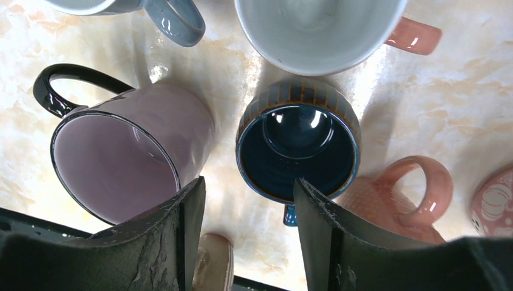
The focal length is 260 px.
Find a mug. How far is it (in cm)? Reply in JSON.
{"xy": [130, 145], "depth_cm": 22.4}
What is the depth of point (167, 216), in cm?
8.8
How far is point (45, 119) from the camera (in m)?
0.262
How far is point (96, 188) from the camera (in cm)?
18.6
